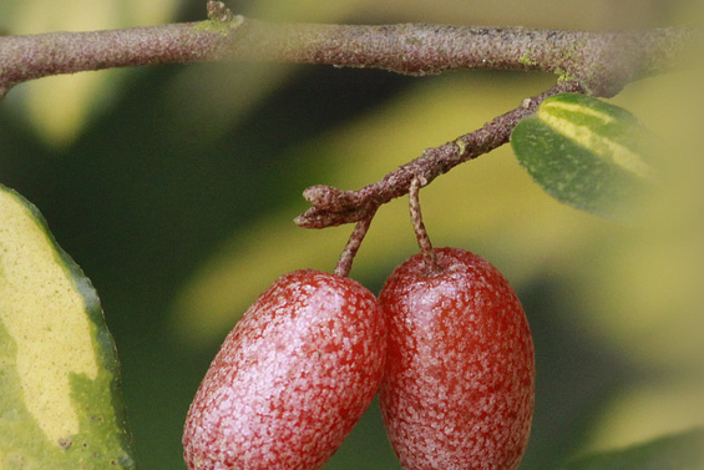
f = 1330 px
Of pixel 259,157 and the green leaf at pixel 586,153, the one nearer the lens is the green leaf at pixel 586,153.
The actual distance between pixel 365,11 and the brown branch at pixel 419,168 is close to 2.6 cm.
The vector from pixel 578,1 to the green leaf at pixel 586,153 has a length of 2.8 cm.
In this image, the depth of the brown branch at pixel 419,168 is roughly 8.3 cm.
The speckled red fruit at pixel 455,375 lies at roughly 8.1 cm from the camera.
The image puts pixel 578,1 at a depth of 10.1 cm.
